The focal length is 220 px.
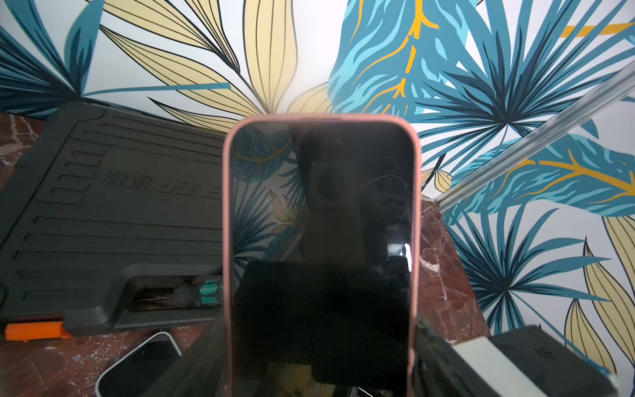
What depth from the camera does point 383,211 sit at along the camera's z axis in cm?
8.0

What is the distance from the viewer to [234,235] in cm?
8.1

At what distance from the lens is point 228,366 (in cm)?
8.1

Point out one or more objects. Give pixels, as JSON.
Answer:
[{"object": "pink-cased phone", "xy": [318, 213]}]

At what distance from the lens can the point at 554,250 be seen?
49.5cm

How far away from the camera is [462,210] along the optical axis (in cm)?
69.2

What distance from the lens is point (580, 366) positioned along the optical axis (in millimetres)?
87

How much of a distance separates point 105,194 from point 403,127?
1.119 feet

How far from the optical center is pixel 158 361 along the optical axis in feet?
0.869

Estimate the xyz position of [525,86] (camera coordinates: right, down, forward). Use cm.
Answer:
(40.9, -20.3, 43.5)

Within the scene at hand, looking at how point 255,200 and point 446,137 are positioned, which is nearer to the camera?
point 255,200

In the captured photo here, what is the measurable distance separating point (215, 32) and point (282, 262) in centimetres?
33.9

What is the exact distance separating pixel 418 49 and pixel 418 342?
40.4cm

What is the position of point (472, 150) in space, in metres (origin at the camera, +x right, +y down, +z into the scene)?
(0.397, -0.111, 0.569)

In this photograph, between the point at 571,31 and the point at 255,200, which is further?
the point at 571,31

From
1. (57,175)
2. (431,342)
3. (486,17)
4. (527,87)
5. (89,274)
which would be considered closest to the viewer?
(431,342)

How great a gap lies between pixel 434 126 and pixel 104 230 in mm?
580

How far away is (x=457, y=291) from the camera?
0.550 metres
